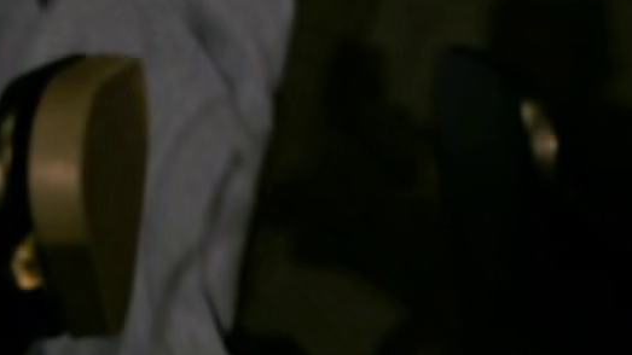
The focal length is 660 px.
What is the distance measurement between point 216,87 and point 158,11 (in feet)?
0.15

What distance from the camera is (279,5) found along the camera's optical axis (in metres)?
0.28

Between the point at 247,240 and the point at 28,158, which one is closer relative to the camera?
the point at 28,158

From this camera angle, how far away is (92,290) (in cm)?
8.2

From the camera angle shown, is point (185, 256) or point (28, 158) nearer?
point (28, 158)

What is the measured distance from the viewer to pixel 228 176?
0.862ft

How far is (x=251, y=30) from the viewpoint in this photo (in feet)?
0.91

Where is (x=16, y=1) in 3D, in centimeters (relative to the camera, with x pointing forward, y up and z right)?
(31.7, 8.8, -15.1)

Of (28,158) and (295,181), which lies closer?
(28,158)

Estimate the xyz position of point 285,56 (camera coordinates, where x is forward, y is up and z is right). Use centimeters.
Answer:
(27.2, 5.1, -1.3)

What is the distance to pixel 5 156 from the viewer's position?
0.07 meters

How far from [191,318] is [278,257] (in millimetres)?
39

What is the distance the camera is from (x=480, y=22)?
0.831ft

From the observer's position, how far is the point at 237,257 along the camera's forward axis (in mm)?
257

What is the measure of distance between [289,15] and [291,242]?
0.10 meters

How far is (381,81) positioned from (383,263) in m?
0.07

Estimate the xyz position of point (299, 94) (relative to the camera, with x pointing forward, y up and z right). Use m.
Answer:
(0.267, 0.034, -0.007)

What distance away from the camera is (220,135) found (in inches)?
10.43

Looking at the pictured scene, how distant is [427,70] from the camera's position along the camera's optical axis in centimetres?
25.4
